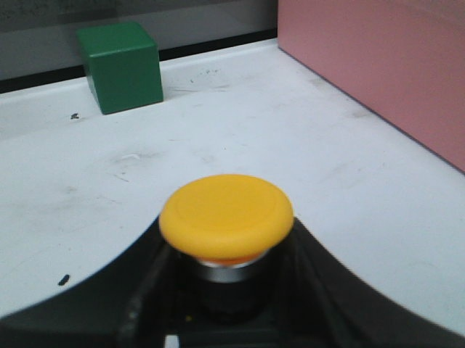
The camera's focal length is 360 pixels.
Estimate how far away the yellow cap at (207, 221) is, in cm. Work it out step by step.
Actual size: about 3.7 cm
Edges: (160, 230), (290, 206)
Apparent size = sqrt((290 - 160)^2 + (230 - 206)^2) = 132 px
Distance from the camera = focal length * actual size / apparent size = 360 * 3.7 / 132 = 10.1 cm
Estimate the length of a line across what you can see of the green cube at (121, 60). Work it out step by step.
Actual size: about 6.4 cm
Edges: (113, 24), (132, 107)
Apparent size = sqrt((132 - 113)^2 + (107 - 24)^2) = 85 px
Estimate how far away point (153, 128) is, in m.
0.259
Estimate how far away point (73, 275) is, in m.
0.170
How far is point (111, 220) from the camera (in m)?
0.195
